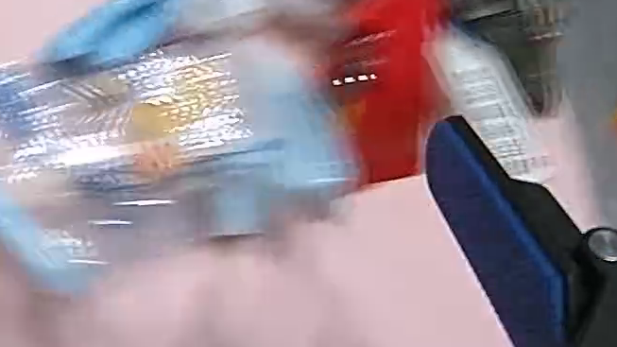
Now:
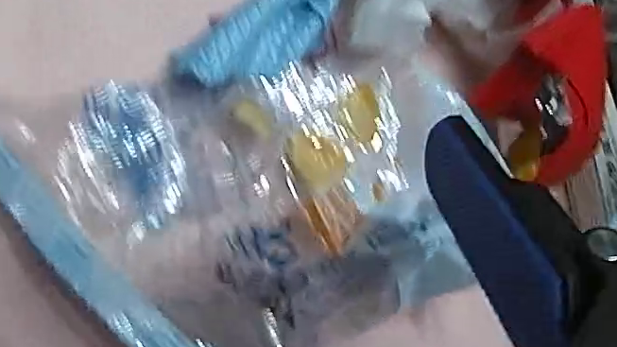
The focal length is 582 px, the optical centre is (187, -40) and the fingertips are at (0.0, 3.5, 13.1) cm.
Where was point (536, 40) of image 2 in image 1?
[365, 14]
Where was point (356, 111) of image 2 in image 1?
[199, 81]
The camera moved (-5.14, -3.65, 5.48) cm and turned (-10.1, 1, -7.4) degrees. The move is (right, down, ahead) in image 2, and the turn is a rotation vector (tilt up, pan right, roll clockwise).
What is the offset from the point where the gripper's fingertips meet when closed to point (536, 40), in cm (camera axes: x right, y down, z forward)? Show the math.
Match in image 1: (365, 14)
Lens distortion: too large to triangulate
Depth by eye ≈ 16.4 cm
Right of the camera ≈ 11.4 cm
Down from the camera ≈ 2.6 cm
Offset = (right, down, depth) - fingertips = (11.4, 2.6, 16.4) - (0.0, 3.5, 13.1) = (11.4, -0.9, 3.3) cm
If I closed now, would that point be between the fingertips? no
